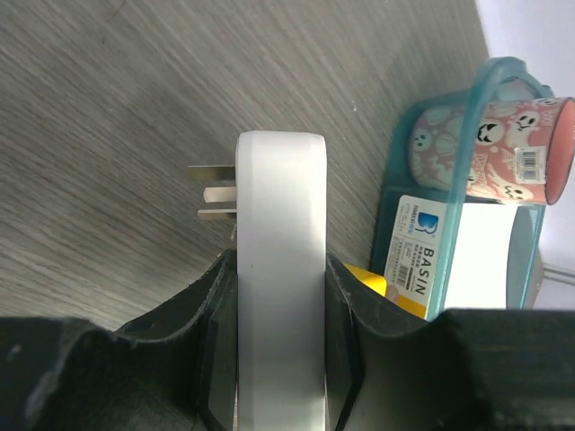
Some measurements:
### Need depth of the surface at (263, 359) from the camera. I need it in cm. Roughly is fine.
12 centimeters

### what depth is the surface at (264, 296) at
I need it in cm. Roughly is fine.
11 centimeters

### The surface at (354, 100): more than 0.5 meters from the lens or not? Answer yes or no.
no

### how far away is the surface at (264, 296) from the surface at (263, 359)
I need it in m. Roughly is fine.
0.02 meters

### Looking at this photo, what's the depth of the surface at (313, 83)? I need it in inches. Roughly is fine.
10 inches

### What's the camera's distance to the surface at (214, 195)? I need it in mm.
144 millimeters

